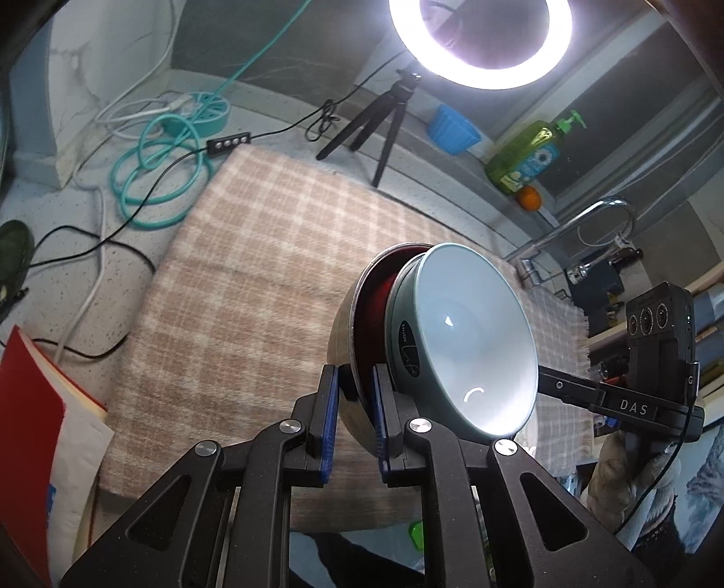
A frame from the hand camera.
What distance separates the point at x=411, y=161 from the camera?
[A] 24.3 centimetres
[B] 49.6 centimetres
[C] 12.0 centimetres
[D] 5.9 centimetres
B
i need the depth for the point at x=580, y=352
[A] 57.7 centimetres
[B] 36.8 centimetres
A
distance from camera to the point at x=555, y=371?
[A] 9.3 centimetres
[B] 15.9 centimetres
B
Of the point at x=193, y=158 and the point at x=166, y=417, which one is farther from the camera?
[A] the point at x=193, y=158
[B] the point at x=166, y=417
A
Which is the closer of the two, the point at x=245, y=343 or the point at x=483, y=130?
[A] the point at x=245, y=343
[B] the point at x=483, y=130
A
